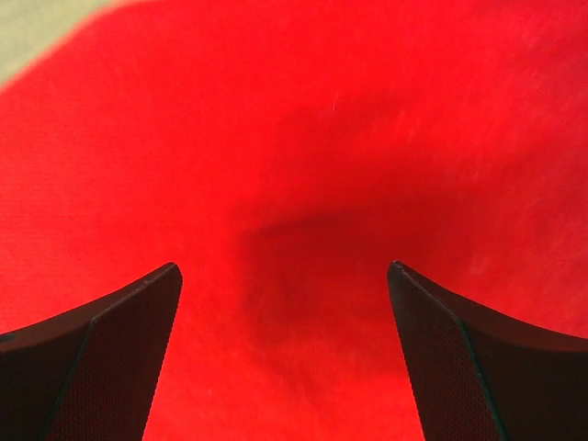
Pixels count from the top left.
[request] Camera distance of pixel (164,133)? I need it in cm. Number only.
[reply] 18.5
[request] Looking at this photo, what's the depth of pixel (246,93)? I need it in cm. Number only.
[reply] 16.9
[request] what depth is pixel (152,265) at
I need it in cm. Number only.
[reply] 20.6
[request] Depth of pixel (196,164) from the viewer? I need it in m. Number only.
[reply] 0.185
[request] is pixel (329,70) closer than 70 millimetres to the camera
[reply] No
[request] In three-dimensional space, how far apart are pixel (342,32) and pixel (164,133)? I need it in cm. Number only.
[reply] 9.9
